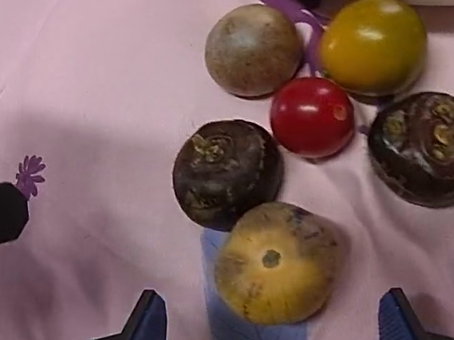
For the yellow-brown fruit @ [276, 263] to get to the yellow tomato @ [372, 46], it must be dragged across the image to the right.
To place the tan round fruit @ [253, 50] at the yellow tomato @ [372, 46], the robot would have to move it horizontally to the right in the image.
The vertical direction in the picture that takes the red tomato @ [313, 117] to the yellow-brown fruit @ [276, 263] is down.
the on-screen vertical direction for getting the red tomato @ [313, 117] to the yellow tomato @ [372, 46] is up
